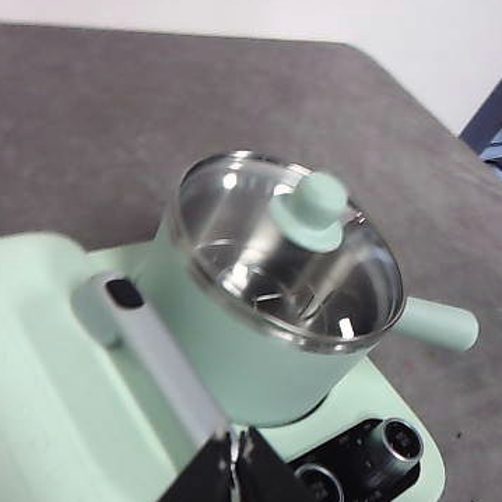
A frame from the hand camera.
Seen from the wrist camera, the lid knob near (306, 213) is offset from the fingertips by 39 mm to the right.
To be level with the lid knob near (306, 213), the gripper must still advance 247 mm.
